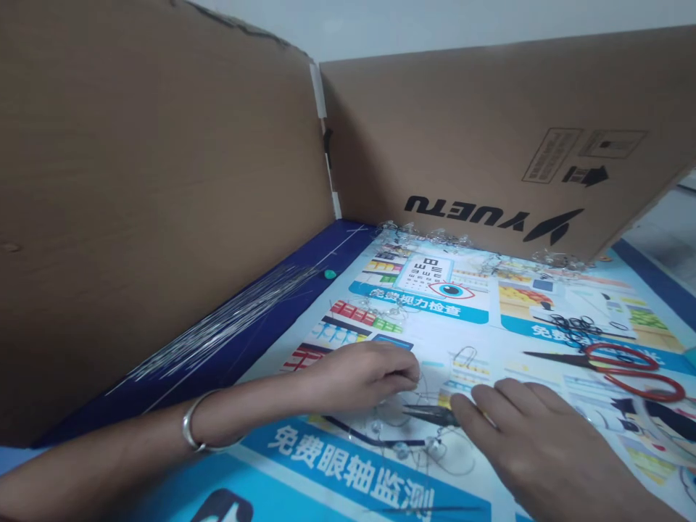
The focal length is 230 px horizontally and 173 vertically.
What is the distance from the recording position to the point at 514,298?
0.391m

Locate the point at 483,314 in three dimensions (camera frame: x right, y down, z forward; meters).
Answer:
(0.230, 0.120, 0.364)

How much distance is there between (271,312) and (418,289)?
0.879 feet

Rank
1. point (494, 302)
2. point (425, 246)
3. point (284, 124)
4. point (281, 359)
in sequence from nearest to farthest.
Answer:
1. point (281, 359)
2. point (494, 302)
3. point (284, 124)
4. point (425, 246)

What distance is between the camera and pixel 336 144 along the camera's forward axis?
572mm

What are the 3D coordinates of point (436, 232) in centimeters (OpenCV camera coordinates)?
(22.6, -9.8, 55.4)

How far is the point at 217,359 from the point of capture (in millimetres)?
340

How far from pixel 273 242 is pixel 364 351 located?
359 millimetres

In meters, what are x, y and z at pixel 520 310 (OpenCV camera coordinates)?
(0.300, 0.113, 0.366)

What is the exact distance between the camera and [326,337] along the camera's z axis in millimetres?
348

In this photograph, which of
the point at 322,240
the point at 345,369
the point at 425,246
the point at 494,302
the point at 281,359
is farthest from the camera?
the point at 322,240

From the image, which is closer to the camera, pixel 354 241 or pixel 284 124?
pixel 284 124

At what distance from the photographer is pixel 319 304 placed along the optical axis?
40.8cm

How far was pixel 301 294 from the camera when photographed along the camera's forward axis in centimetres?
44.3

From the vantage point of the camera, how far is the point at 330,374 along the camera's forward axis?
19.6 cm

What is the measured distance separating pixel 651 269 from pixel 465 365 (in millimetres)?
623

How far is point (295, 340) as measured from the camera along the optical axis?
1.143 ft

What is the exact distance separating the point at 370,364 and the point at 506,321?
0.285 metres

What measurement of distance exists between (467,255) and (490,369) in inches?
13.32

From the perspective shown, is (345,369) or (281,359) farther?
(281,359)

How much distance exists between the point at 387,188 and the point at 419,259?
26.5 cm

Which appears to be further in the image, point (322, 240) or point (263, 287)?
point (322, 240)

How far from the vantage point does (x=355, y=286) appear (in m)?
0.445
